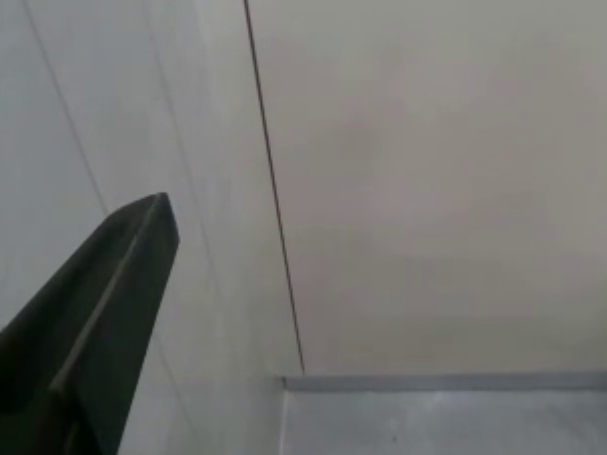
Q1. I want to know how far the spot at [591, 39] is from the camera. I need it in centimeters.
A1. Looks like 41.9 cm.

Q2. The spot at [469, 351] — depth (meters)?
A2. Looks like 0.678 m.

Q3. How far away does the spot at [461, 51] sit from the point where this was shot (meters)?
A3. Looks like 0.430 m.

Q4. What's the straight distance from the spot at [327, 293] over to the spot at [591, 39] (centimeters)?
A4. Straight line: 32.3 cm.

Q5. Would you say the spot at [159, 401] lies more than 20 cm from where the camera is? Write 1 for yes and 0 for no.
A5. 1

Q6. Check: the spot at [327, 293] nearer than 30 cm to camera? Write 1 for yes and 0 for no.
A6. 0

